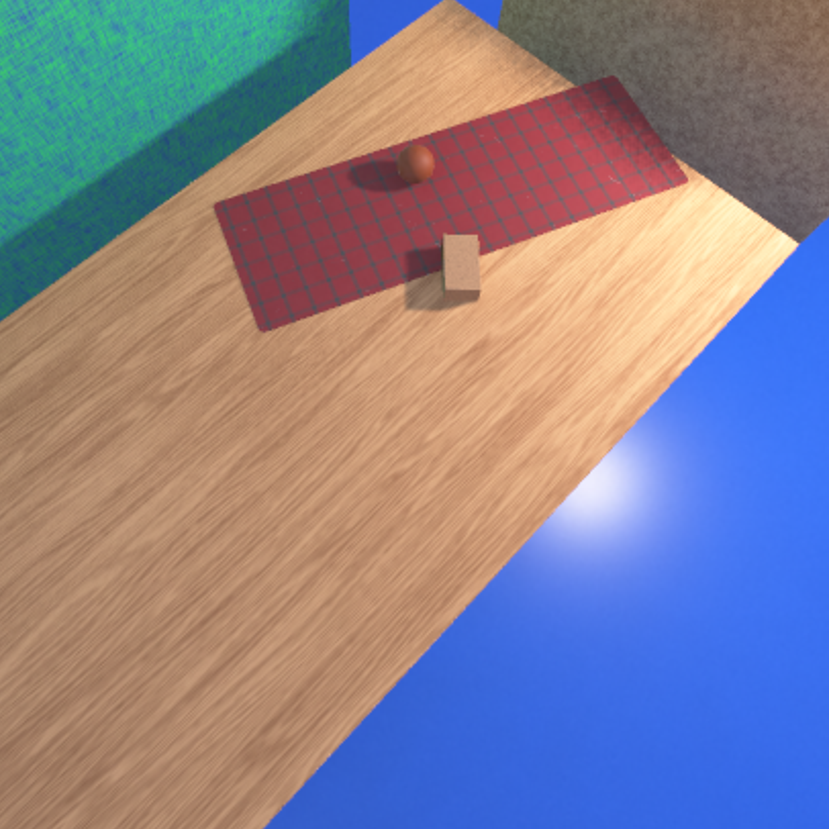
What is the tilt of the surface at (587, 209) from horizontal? Approximately 1 deg
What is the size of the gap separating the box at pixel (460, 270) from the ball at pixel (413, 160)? Approximately 10.4 cm
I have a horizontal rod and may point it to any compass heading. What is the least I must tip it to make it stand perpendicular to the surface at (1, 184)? Approximately 0 deg
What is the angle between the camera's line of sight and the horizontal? Approximately 72 deg
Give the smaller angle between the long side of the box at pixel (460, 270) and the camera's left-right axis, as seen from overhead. Approximately 89 deg
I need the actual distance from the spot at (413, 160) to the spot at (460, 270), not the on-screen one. Approximately 18.6 cm
